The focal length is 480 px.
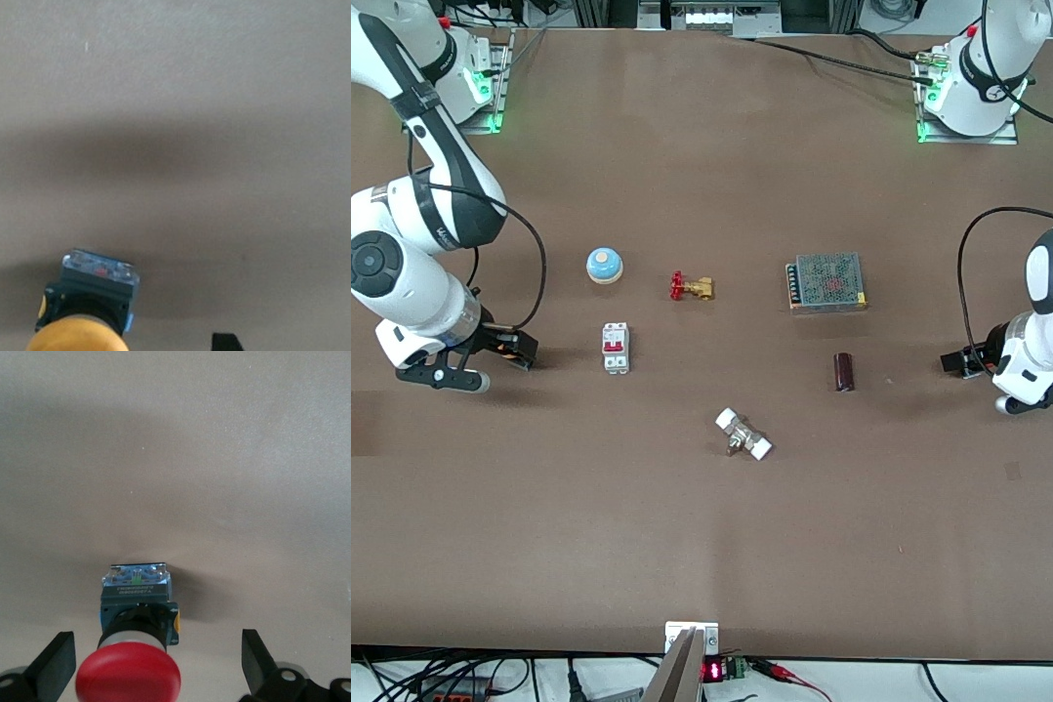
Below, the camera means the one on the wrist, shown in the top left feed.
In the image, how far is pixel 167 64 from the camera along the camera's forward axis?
0.718 feet

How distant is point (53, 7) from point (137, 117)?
0.06m

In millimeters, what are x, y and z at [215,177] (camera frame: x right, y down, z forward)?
(18, 1, 231)

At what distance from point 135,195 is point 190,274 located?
0.05 metres

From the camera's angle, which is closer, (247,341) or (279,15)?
(279,15)

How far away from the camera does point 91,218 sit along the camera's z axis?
0.23 meters

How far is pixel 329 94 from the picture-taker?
0.747 feet

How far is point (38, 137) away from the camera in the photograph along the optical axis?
220 millimetres

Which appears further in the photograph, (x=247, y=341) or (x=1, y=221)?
(x=247, y=341)

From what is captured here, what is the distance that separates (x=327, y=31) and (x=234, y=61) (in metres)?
0.04

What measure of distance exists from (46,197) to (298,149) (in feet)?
0.40

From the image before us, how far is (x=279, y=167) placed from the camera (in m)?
0.23

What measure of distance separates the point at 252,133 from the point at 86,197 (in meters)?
0.08

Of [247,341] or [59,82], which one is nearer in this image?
[59,82]

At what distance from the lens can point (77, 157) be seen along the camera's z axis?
0.22 m

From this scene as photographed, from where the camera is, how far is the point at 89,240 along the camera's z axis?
232mm

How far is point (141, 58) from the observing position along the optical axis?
0.713 feet

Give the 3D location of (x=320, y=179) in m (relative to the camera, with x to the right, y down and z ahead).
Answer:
(0.067, 0.002, 0.235)

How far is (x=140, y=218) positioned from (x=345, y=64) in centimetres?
11.7

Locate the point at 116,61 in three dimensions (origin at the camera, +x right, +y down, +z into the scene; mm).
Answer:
(-28, -52, 217)

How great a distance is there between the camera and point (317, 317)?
0.25m
